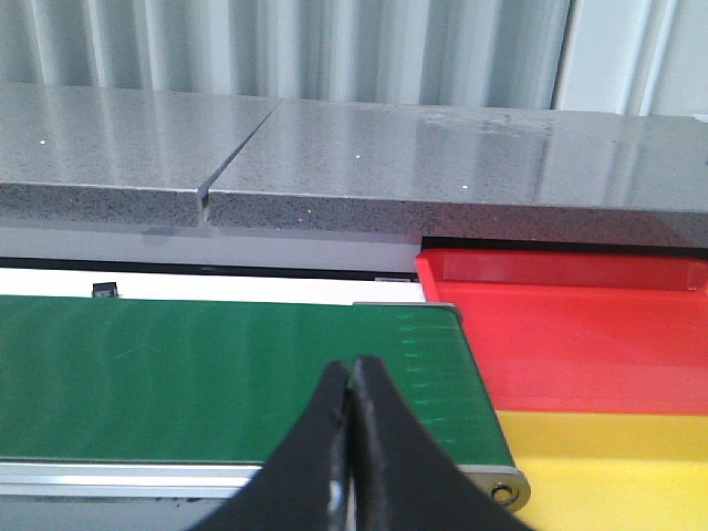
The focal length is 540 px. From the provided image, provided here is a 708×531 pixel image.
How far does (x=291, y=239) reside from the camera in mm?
551

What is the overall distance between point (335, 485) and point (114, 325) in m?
0.309

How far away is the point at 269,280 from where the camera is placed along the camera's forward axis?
0.557 meters

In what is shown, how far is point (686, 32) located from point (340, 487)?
110.7 cm

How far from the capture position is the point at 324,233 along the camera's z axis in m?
0.545

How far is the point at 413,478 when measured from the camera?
71 mm

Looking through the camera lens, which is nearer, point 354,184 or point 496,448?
point 496,448

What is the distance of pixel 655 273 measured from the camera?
558 millimetres

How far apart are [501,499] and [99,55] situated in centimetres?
99.7

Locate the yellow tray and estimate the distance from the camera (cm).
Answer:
(620, 464), 33.9 cm

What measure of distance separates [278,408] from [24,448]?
115mm

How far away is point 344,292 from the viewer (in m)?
0.540

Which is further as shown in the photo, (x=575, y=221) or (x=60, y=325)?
(x=575, y=221)

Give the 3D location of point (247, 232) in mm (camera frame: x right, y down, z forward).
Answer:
(-104, -20, 547)

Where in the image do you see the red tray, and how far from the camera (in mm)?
[575,331], 488 mm

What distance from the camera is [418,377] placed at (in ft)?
1.011

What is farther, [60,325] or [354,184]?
[354,184]

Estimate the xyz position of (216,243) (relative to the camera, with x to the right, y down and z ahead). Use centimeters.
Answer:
(-13.7, -0.9, 55.5)

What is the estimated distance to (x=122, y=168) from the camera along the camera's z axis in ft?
1.856
